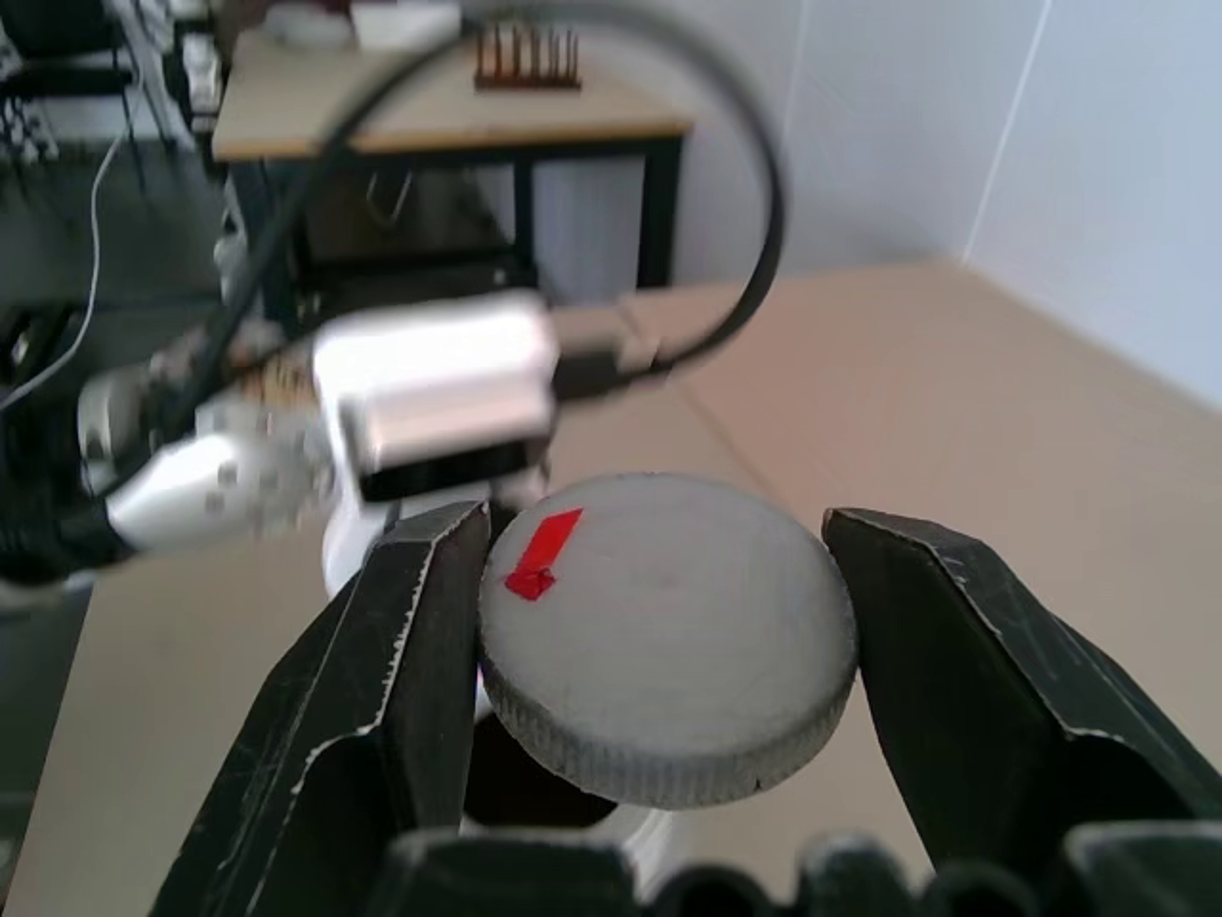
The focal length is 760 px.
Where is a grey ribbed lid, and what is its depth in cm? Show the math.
Position in the image: (680, 667)
Opposite edges: (482, 641), (854, 641)
Size in the image = 854 - 482 = 372 px
Actual size ~ 4.4 cm
Distance from the camera = focal length * actual size / size in the image = 760 * 4.4 / 372 = 9.0 cm
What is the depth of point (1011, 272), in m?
0.742
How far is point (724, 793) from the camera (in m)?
0.080
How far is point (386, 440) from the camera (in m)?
0.138
